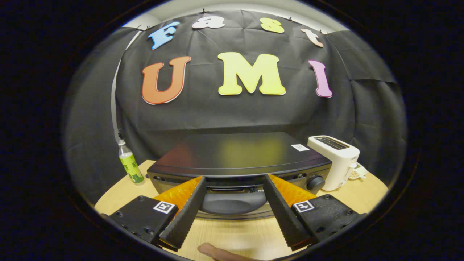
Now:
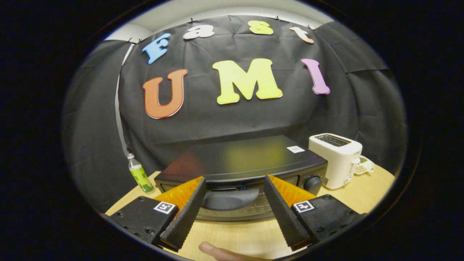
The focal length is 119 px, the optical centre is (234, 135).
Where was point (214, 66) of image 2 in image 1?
[219, 56]
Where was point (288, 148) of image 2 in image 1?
[293, 145]
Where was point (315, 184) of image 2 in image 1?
[318, 184]
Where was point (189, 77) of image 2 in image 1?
[192, 64]
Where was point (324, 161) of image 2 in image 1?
[329, 161]
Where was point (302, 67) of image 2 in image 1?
[308, 68]
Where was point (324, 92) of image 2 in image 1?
[327, 96]
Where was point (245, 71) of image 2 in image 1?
[251, 64]
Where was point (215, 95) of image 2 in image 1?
[216, 85]
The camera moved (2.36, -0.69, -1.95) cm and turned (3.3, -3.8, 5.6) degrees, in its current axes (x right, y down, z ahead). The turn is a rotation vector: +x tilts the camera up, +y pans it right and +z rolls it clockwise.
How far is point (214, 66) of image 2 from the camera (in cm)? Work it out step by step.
Match in image 1: (219, 56)
Lens distortion: too large to triangulate
Depth by eye ~ 56.7 cm
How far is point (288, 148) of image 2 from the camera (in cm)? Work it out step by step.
Match in image 1: (293, 145)
Lens distortion: small
With the camera's turn undone = (293, 145) rotated by (-3.3, 3.8, -5.6) degrees = (305, 146)
Disparity in x = 305 - 288 = 17 px
Pixels from centre = 305 - 234 = 71 px
Depth = (focal length * move right - pixels from centre * move ahead) / disparity = (119 * 2.36 - 71 * (-1.95)) / 17 = (280.84 - (-138.45)) / 17 = 419.29 / 17 = 24.7 cm
